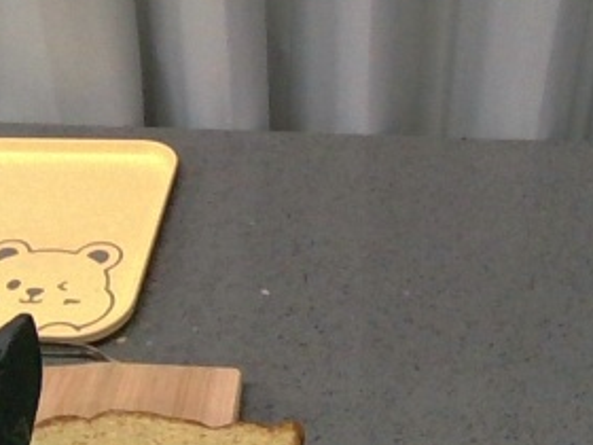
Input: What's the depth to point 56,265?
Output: The z-distance from the camera to point 56,265 is 56.4 cm.
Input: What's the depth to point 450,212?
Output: The z-distance from the camera to point 450,212 is 62.5 cm.
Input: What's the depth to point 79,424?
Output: The z-distance from the camera to point 79,424 is 42.5 cm.
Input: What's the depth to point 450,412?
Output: The z-distance from the camera to point 450,412 is 46.8 cm.
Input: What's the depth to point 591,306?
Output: The z-distance from the camera to point 591,306 is 53.8 cm.
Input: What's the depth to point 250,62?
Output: The z-distance from the camera to point 250,62 is 70.8 cm.
